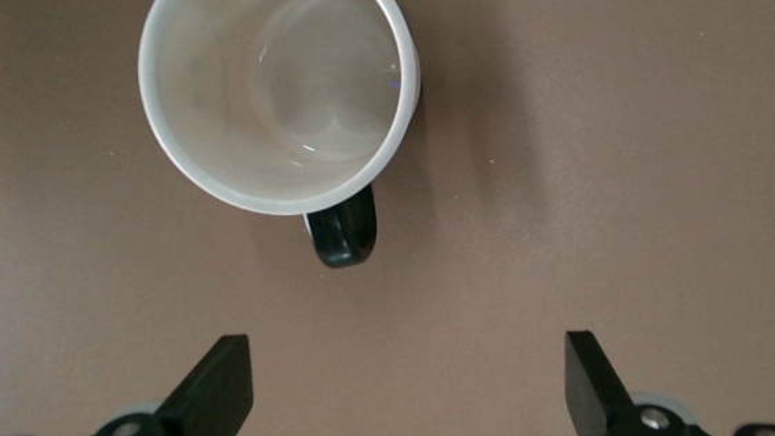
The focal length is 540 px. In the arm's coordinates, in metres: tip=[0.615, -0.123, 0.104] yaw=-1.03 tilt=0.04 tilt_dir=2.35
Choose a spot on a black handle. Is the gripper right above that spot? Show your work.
Black handle: pixel (345, 226)
Spot straight below the gripper: (428, 235)
Error right in the picture ~ -0.029 m
Error up in the picture ~ 0.022 m
Picture right, in the arm's axes = (cos(yaw), sin(yaw)) = (cos(-1.03), sin(-1.03)) = (0.515, -0.857)
Picture up, in the arm's axes = (-sin(yaw), cos(yaw)) = (0.857, 0.515)
Move = error right * picture right + error up * picture up = -0.029 * (0.515, -0.857) + 0.022 * (0.857, 0.515) = (0.004, 0.036) m
New position = tip + move = (0.615, -0.123) + (0.004, 0.036) = (0.619, -0.087) m
Length of the move = sqrt(0.004**2 + 0.036**2) = 0.036 m
Lined up (within 0.02 m)? 0.036 >= 0.02, so no
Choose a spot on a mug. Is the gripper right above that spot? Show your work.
Mug: pixel (280, 64)
Spot straight below the gripper: (428, 235)
Error right in the picture ~ -0.072 m
Error up in the picture ~ 0.088 m
Picture right, in the arm's axes = (cos(yaw), sin(yaw)) = (cos(-1.03), sin(-1.03)) = (0.515, -0.857)
Picture up, in the arm's axes = (-sin(yaw), cos(yaw)) = (0.857, 0.515)
Move = error right * picture right + error up * picture up = -0.072 * (0.515, -0.857) + 0.088 * (0.857, 0.515) = (0.038, 0.107) m
New position = tip + move = (0.615, -0.123) + (0.038, 0.107) = (0.653, -0.016) m
Length of the move = sqrt(0.038**2 + 0.107**2) = 0.114 m
Lined up (within 0.02 m)? 0.114 >= 0.02, so no
